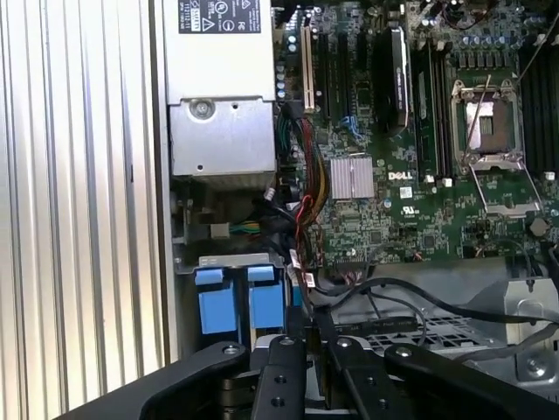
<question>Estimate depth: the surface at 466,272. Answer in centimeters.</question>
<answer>Approx. 38.3 cm.</answer>
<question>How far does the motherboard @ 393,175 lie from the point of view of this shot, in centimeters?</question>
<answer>Approx. 36.5 cm.</answer>
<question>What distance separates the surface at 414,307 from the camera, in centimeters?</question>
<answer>Approx. 36.7 cm.</answer>
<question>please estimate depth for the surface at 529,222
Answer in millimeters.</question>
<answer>Approx. 378 mm.</answer>
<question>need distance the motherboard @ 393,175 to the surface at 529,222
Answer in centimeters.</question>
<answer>Approx. 16.5 cm.</answer>
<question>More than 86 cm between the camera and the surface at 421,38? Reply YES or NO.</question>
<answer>NO.</answer>
